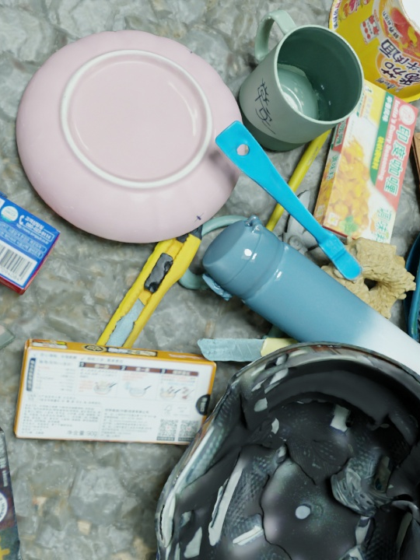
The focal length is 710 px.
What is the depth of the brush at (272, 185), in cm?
61.8
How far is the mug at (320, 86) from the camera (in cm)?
63.1
